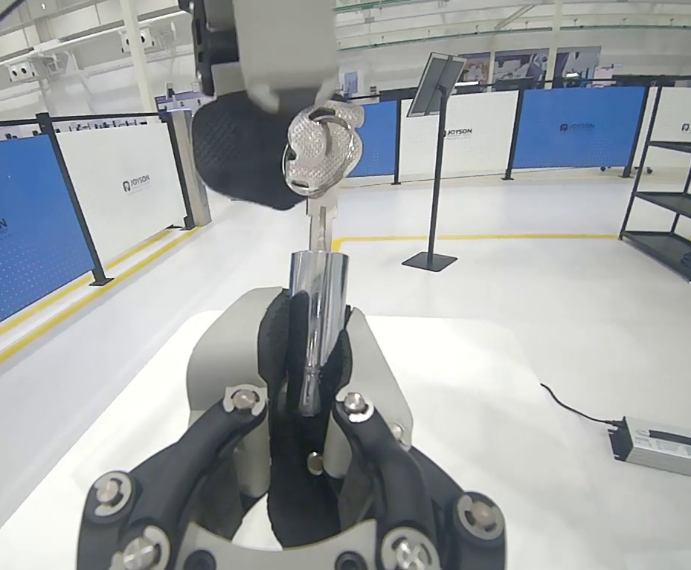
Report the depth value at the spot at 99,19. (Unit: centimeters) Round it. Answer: About 469 centimeters
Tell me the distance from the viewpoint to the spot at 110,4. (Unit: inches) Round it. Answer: About 186 inches
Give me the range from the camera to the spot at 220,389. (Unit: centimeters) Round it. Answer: About 8 centimeters
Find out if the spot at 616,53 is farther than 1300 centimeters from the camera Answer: No
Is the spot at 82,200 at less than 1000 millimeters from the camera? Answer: No
